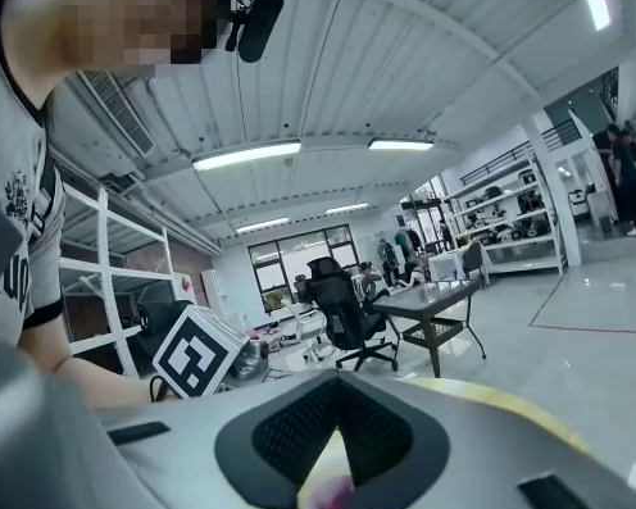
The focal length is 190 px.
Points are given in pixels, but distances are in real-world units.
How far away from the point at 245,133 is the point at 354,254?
3337 millimetres

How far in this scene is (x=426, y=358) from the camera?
4.312ft

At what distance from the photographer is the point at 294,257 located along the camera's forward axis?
176.15 inches

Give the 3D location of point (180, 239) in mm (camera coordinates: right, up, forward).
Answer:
(-2619, 324, 3362)

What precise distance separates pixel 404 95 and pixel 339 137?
3.236 feet

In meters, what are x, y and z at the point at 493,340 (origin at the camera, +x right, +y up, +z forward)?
(1.437, -0.698, 1.129)

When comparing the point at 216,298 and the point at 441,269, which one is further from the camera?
the point at 216,298

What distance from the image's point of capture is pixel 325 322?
83.05 inches

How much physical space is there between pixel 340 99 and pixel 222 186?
2.097m

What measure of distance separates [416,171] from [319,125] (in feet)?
9.362

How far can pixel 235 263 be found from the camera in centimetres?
447.9

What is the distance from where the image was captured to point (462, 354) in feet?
3.837

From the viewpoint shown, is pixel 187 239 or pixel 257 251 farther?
pixel 257 251

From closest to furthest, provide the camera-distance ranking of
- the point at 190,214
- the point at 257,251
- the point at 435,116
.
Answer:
the point at 435,116
the point at 190,214
the point at 257,251

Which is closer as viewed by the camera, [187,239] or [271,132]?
[271,132]

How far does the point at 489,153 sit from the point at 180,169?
8.327 metres

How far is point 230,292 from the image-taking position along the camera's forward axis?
438.3cm

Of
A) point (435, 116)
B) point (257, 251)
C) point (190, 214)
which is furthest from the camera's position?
point (257, 251)

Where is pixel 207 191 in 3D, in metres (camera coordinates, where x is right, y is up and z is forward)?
(-1.747, 0.995, 2.847)

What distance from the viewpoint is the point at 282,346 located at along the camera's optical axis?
9.575 feet

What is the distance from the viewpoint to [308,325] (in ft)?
7.049

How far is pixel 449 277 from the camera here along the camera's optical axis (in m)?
2.537

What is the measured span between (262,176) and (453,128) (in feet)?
10.713
